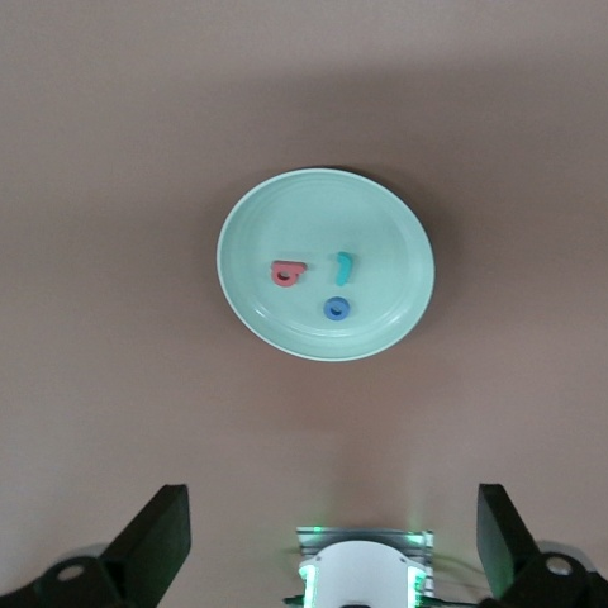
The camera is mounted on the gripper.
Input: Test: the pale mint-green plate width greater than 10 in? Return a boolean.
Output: False
